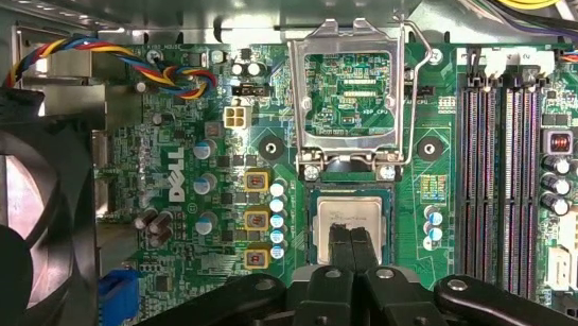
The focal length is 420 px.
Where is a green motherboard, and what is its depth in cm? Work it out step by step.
Pixel: (245, 216)
Edge pixels: (112, 184), (539, 184)
Apparent size = 539 - 112 = 427 px
Real size ≈ 20.2 cm
Distance = focal length · real size / apparent size = 420 · 20.2 / 427 = 19.9 cm
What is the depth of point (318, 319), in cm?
8.5
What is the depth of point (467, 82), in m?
0.184
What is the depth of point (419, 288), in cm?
10.5
